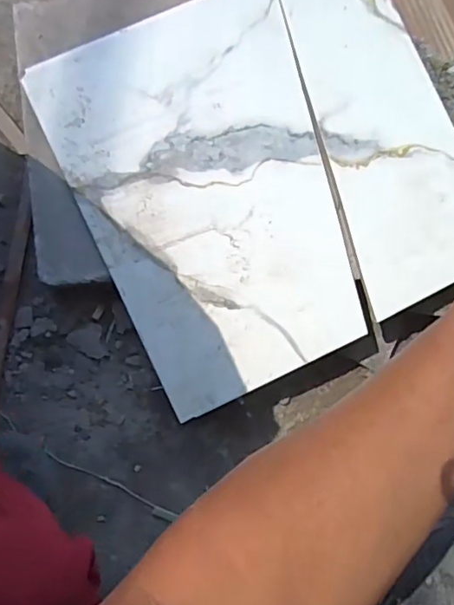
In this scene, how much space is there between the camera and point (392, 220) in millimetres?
596

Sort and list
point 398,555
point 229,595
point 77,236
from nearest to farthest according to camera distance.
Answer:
point 229,595, point 398,555, point 77,236

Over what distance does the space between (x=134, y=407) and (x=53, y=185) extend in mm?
259

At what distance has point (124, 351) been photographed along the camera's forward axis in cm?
63.8

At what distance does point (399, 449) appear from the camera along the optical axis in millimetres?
273

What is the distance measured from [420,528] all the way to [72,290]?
0.460m

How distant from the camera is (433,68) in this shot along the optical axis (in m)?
0.632

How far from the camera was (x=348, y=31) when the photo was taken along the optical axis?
1.931 feet

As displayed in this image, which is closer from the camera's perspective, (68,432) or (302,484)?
(302,484)

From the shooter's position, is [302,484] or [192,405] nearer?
[302,484]

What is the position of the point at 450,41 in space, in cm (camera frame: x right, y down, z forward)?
(25.2, -29.6, 62.4)

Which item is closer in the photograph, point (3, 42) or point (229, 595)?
point (229, 595)

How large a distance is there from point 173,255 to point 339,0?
1.068ft

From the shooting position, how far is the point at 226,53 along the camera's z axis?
577mm

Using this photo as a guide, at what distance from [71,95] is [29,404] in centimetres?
33.3

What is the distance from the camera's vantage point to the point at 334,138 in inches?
23.22

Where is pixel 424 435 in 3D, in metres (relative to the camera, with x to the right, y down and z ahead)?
(0.099, 0.066, 0.279)

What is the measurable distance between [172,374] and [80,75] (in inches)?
12.61

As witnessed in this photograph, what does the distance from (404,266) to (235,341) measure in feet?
0.650

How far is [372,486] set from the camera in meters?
0.267

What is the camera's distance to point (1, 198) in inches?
24.53

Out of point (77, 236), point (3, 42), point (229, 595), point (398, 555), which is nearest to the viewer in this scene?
point (229, 595)

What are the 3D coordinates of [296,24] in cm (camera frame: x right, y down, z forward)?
(7.4, -29.3, 58.2)
